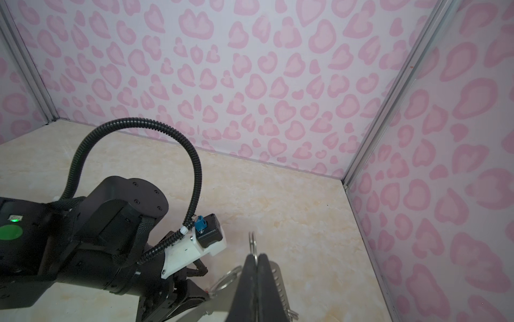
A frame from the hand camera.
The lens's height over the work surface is 40.3cm.
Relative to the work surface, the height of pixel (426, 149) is 23.7cm.
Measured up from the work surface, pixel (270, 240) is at 0.0cm.
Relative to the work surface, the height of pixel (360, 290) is 0.0cm.
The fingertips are 30.7cm off the work surface.
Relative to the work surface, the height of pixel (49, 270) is 20.1cm.
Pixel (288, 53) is 34.4cm above the work surface.
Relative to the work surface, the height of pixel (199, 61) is 27.9cm.
